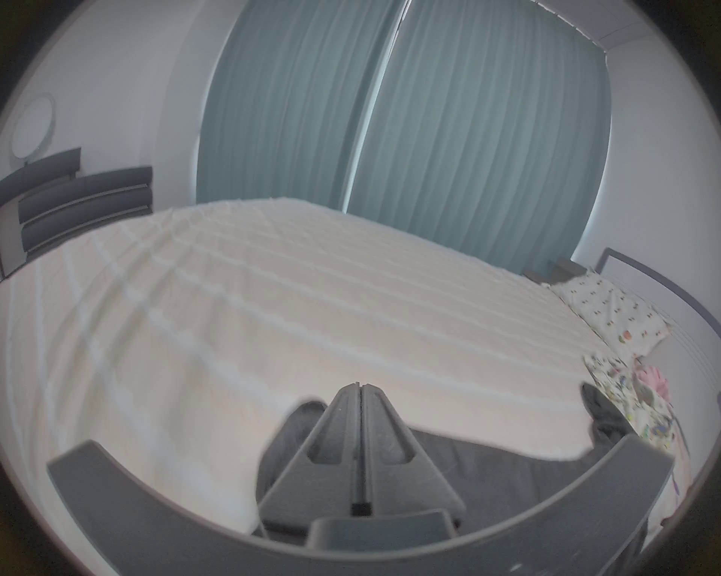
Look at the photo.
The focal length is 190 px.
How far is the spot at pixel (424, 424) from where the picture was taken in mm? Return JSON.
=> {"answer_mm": 136}
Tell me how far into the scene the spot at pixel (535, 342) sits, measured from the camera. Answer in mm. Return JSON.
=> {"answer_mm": 304}
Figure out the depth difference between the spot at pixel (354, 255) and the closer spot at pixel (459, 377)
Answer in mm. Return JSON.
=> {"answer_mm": 250}
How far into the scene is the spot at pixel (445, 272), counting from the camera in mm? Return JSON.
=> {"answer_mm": 528}
